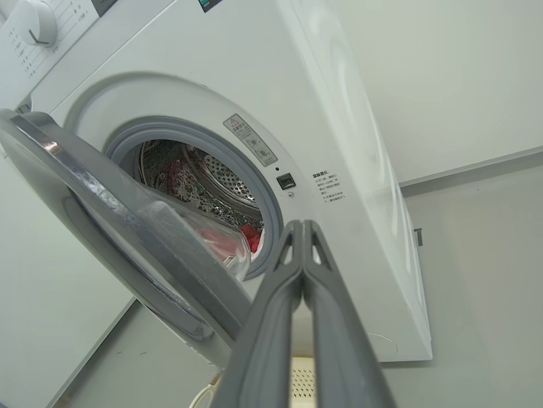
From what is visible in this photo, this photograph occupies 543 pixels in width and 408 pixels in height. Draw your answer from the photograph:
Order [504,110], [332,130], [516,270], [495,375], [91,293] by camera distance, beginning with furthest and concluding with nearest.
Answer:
[91,293] → [504,110] → [516,270] → [495,375] → [332,130]

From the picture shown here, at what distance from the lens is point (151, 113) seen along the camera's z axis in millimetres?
398

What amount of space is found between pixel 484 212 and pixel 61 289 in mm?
1481

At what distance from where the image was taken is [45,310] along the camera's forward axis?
1.02 metres

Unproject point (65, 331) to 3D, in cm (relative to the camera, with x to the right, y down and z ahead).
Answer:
(-78.1, 48.2, 105.5)

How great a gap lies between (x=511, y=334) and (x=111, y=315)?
1376 millimetres

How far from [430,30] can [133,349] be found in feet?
4.60

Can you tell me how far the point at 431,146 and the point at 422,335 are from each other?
59.1 centimetres

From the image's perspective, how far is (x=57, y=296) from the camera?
1.06 m

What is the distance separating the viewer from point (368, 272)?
42.1 centimetres

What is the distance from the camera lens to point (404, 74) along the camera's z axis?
2.488 ft

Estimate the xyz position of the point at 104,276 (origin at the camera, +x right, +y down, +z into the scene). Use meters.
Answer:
(-0.718, 0.311, 1.218)

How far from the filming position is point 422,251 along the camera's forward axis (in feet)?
2.42

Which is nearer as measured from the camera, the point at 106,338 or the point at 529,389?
the point at 529,389

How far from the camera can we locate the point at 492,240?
25.56 inches

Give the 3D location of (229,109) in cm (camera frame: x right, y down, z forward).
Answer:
(-5.2, -11.8, 36.3)

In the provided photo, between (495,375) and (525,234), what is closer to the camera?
(495,375)

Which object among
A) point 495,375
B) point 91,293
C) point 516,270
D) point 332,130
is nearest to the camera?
point 332,130

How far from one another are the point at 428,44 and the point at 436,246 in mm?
527

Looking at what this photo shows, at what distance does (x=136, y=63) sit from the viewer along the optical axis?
0.35 metres

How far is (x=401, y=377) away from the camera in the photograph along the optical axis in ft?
1.62

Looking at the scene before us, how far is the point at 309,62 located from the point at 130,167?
370 millimetres

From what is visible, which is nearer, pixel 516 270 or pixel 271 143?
pixel 271 143
